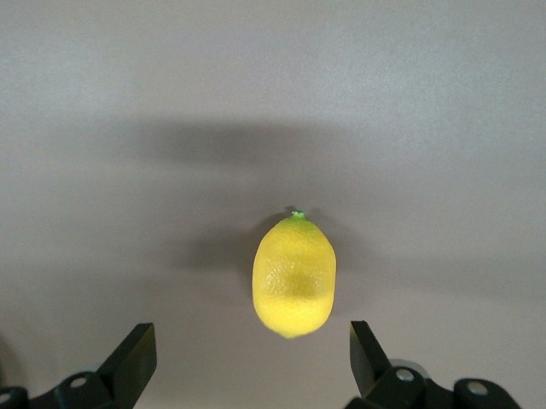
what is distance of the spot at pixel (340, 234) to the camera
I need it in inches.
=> approx. 10.6 inches
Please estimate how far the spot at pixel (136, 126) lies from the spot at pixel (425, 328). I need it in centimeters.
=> approx. 29.6 centimeters
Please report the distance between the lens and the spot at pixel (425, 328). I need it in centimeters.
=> approx. 28.3 centimeters
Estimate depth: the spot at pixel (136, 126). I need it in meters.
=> approx. 0.265 meters
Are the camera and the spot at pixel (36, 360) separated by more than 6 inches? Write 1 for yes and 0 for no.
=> 1
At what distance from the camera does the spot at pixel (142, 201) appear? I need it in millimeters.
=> approx. 282 millimeters
